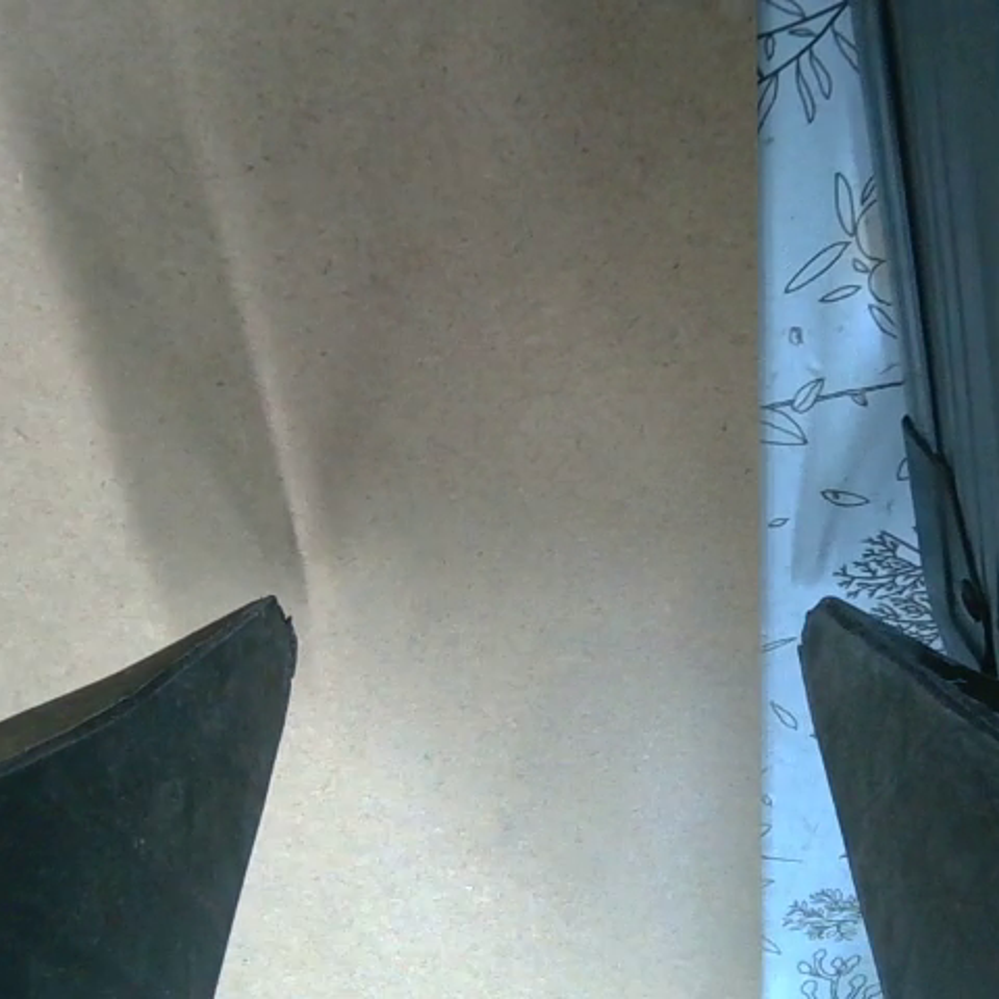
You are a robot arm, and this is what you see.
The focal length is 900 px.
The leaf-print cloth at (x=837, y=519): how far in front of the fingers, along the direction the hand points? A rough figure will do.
About 11 millimetres, forward only.

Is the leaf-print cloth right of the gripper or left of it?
Going by the photo, right.

